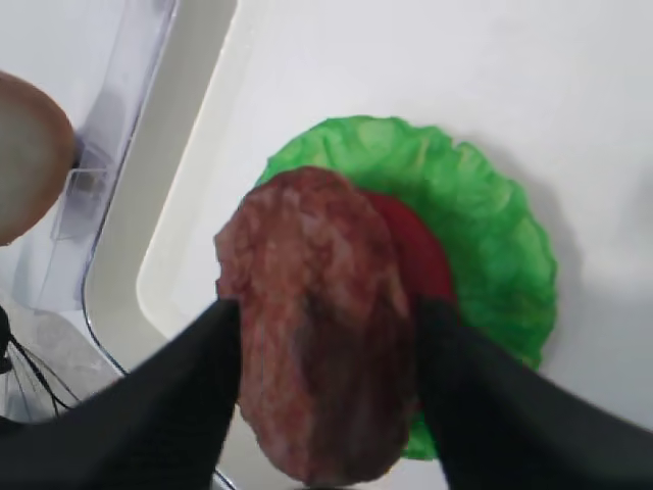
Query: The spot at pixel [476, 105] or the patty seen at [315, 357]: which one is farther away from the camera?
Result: spot at pixel [476, 105]
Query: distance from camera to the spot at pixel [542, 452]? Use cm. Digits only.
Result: 5.9
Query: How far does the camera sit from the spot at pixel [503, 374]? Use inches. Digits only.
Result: 3.3
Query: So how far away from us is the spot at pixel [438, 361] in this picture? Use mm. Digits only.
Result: 102
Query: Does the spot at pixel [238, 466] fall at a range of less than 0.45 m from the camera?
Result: Yes
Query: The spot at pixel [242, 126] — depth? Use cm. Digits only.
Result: 22.0
